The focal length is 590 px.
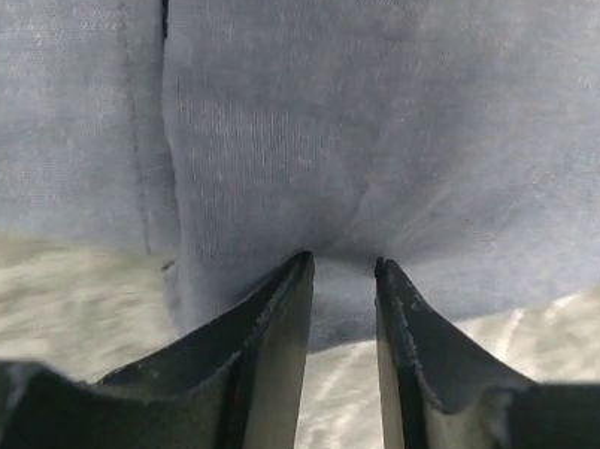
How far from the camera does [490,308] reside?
0.193m

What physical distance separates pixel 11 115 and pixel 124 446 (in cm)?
7.3

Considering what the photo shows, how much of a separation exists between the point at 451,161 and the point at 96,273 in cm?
8.6

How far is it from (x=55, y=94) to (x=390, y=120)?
0.202 feet

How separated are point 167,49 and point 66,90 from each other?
0.061 ft

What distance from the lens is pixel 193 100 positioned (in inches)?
4.13

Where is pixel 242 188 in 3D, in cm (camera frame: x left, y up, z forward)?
(1.1, 0.7, 12.1)

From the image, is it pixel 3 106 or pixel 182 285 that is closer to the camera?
pixel 3 106

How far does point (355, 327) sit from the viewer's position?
18.1 centimetres

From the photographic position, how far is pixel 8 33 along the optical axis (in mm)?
92

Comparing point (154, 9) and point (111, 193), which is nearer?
point (154, 9)

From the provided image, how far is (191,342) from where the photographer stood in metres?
0.093

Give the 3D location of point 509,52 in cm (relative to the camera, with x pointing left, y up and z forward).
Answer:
(-4.2, 3.4, 11.2)

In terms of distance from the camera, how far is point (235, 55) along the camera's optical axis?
0.100m

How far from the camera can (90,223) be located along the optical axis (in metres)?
0.127

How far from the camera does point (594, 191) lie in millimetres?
155

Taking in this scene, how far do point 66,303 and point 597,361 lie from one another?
25.4 cm

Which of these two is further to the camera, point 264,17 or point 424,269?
point 424,269

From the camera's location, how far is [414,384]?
73 mm

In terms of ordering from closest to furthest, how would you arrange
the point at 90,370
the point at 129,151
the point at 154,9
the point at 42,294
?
1. the point at 154,9
2. the point at 129,151
3. the point at 42,294
4. the point at 90,370

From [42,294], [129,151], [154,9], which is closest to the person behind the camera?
[154,9]

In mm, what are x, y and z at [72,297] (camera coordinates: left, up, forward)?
(53, -17, 145)

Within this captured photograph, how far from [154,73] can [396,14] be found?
4.3 centimetres
